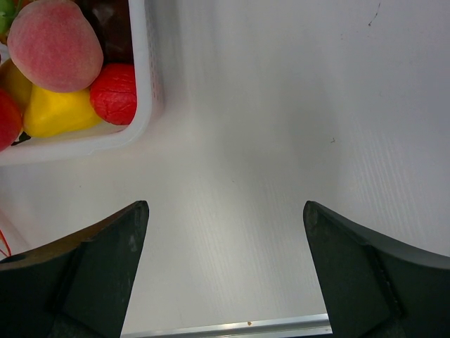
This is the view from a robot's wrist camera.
the white rectangular tray at (148, 77) lateral offset from jaws (millimeters; use signs: + is right) = -64
the white rectangular tray at (148, 77) approach-axis distance ahead of gripper (millimeters) = 127
